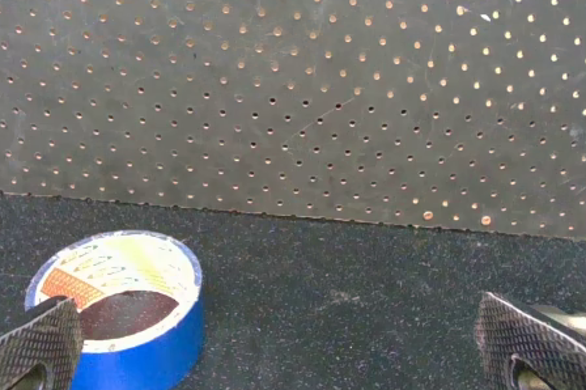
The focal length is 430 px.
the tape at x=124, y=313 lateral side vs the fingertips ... left
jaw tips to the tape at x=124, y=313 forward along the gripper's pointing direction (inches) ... 4.3
